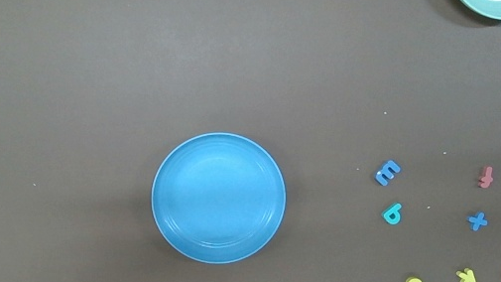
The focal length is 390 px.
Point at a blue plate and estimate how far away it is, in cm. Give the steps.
Location: (218, 193)
Opposite edges: (152, 198), (285, 198)
Span in pixels = 285 - 152 = 133 px
True span ~ 19.6 cm
Distance from the camera = focal length * true span / span in pixels = 390 * 19.6 / 133 = 57.5 cm
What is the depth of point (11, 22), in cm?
55.5
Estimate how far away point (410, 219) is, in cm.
59.7
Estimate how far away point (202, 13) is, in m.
0.556
